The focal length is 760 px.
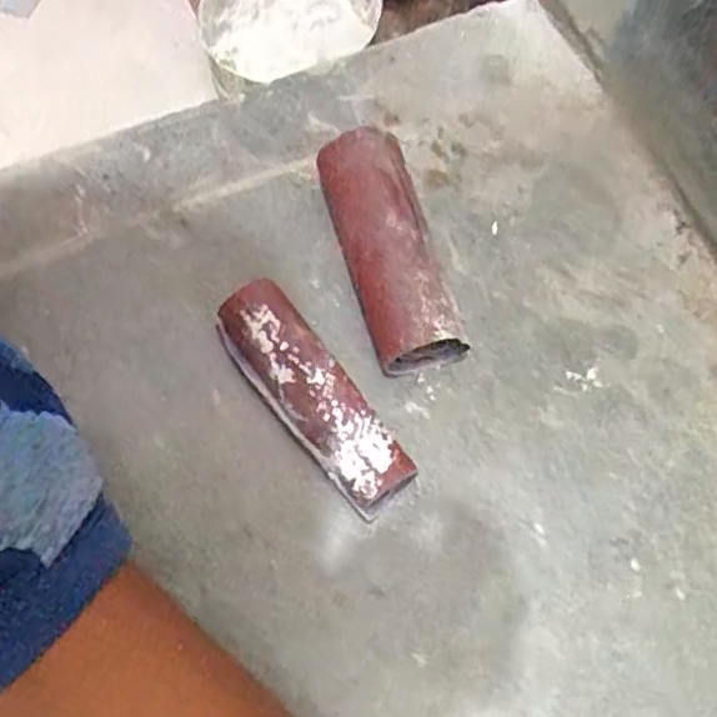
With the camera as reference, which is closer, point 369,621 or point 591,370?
point 369,621

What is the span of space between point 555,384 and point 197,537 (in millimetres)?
154

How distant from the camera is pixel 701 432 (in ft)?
1.005

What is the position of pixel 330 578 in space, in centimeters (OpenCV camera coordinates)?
(-1.0, 8.2, 28.4)

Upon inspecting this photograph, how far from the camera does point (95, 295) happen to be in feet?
1.055

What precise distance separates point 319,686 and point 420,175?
219mm

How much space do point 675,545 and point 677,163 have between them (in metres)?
0.168

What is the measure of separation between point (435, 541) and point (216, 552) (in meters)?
0.083

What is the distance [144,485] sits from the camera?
29.4 cm

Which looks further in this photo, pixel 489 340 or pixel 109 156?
pixel 109 156

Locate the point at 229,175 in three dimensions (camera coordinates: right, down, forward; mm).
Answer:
(-59, -84, 348)

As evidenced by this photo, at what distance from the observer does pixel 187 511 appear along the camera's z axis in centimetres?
29.1

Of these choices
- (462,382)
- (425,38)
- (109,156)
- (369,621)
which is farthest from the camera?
(425,38)

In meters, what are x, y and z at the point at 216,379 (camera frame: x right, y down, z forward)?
(-0.057, 0.008, 0.307)

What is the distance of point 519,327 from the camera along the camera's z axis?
1.044 ft

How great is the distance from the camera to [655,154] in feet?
1.199

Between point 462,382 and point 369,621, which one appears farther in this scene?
point 462,382

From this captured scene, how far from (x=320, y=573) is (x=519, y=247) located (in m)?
0.160

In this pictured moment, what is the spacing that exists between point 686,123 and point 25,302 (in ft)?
0.996

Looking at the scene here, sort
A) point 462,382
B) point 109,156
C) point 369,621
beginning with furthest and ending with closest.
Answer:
1. point 109,156
2. point 462,382
3. point 369,621

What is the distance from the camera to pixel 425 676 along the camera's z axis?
274mm

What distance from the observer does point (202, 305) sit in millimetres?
316

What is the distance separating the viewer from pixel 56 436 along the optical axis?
0.776 feet
